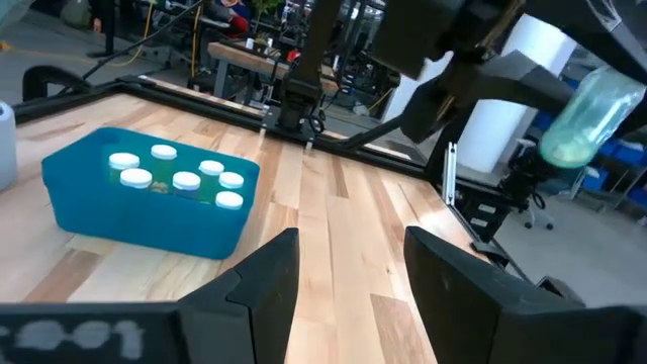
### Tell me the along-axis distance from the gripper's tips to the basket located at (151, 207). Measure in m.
0.178m

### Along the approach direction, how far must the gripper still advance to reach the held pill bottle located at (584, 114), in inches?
3.8in

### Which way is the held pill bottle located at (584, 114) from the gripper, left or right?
Right

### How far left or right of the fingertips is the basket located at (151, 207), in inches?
Left 6.7in

